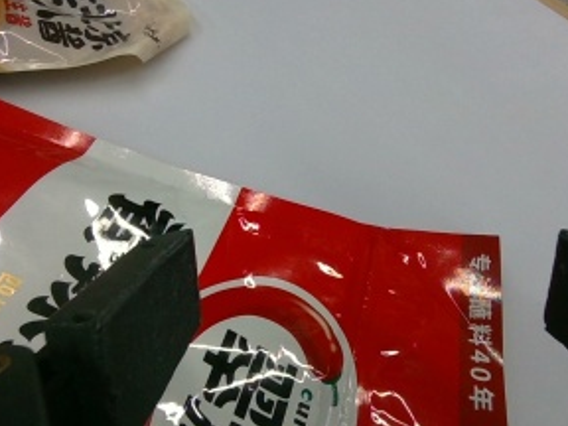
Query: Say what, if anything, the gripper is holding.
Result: The gripper doesn't appear to be holding anything, as its black jaws are open with a red and white package in view below them.
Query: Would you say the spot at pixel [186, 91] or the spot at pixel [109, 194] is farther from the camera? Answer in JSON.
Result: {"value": "spot at pixel [186, 91]"}
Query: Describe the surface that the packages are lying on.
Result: A plain, light grey-white surface
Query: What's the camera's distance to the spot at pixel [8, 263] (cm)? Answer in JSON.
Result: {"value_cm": 13.1}
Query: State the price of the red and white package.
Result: Can't tell from the photo
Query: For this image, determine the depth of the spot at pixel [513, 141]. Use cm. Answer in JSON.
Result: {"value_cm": 22.1}
